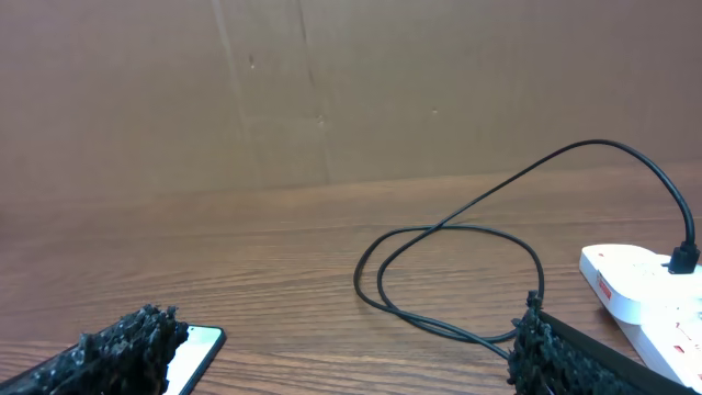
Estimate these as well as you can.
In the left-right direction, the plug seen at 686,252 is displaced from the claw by 240 millimetres to the right.
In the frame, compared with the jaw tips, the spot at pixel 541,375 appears lower.
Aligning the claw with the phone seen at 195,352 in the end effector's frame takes 141 millimetres to the left and 195 millimetres down.
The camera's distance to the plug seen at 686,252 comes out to 251 millimetres.
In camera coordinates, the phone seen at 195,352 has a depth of 325 millimetres.
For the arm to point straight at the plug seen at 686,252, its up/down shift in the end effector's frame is 70 millimetres down.
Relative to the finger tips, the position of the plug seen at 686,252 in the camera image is higher.
